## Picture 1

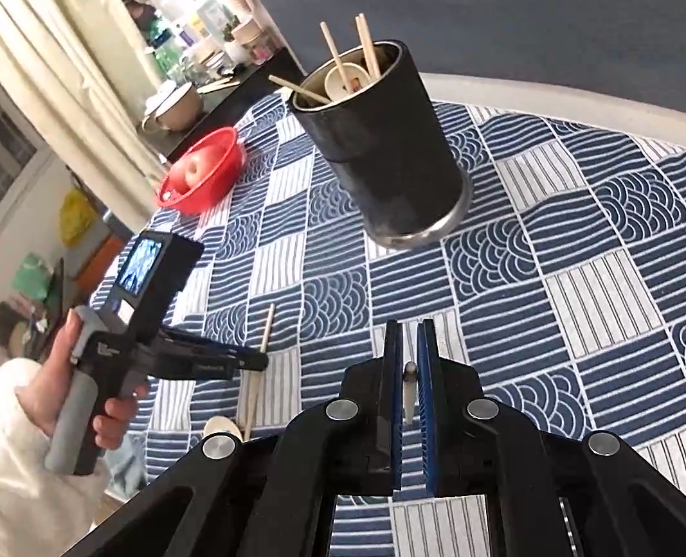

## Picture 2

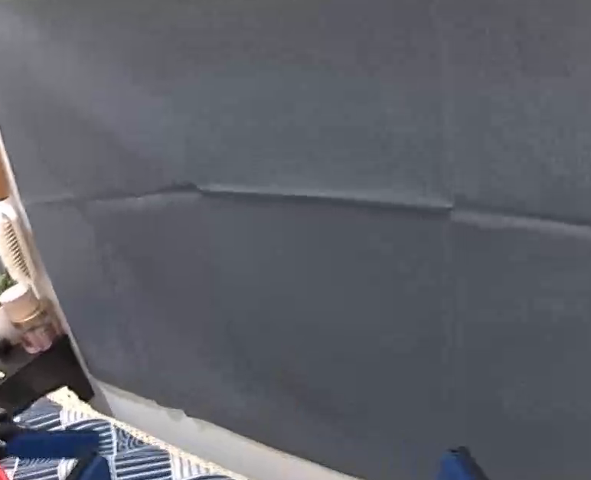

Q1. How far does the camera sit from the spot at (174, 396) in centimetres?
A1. 57.7 cm

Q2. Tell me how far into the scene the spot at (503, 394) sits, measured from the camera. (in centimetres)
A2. 31.5 cm

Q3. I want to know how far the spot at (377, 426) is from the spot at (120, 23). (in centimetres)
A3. 43.1 cm

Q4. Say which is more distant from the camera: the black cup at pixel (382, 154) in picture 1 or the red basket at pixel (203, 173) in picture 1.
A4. the red basket

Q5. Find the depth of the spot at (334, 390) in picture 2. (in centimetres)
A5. 41.1 cm

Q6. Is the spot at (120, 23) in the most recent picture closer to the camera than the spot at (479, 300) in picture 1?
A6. no

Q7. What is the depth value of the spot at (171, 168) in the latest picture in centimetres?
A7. 40.5 cm

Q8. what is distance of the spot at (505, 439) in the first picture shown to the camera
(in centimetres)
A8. 6.7 cm

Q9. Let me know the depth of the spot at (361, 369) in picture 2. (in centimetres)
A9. 38.3 cm

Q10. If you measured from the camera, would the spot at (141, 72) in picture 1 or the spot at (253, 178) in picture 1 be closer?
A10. the spot at (253, 178) in picture 1

